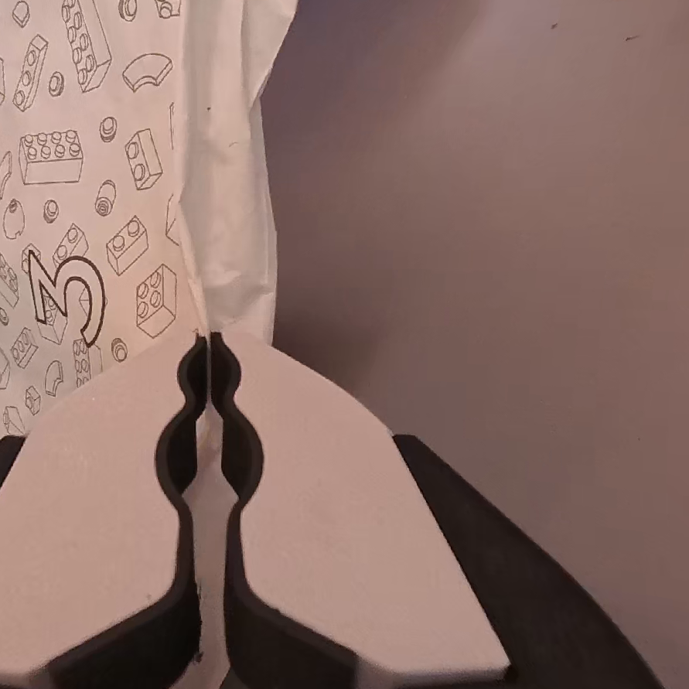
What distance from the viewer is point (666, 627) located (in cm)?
14.3

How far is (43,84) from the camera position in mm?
171

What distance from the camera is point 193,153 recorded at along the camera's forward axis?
0.138m

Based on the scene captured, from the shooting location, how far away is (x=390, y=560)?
0.077 m

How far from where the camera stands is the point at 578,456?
0.170 meters

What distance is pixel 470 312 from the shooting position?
0.212m

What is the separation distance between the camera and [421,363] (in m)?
0.212

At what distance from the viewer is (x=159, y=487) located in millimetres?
82

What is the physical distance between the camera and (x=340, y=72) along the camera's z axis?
337 mm
